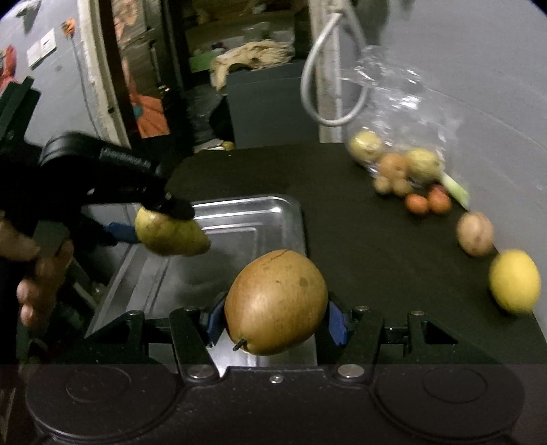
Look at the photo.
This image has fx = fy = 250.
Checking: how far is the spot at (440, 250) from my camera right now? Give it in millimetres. 249mm
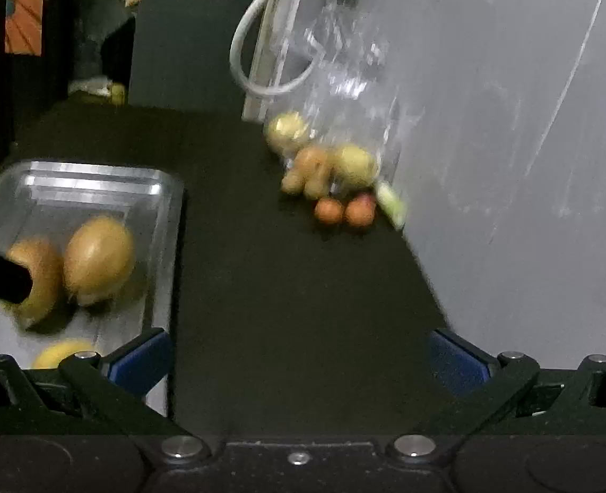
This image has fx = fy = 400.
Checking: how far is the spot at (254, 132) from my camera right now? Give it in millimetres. 562mm
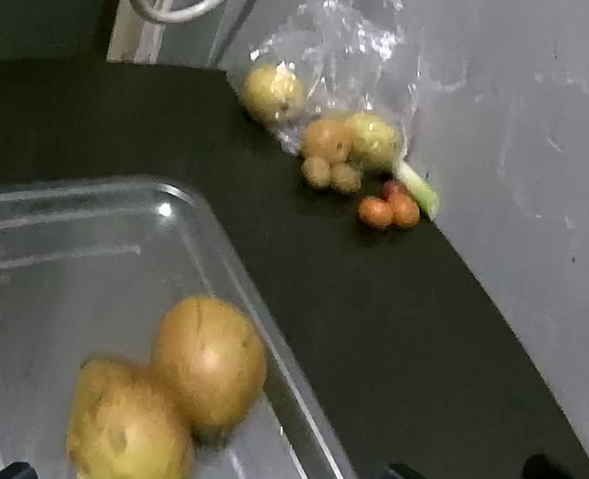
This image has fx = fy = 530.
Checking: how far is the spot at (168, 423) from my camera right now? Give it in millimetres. 194mm
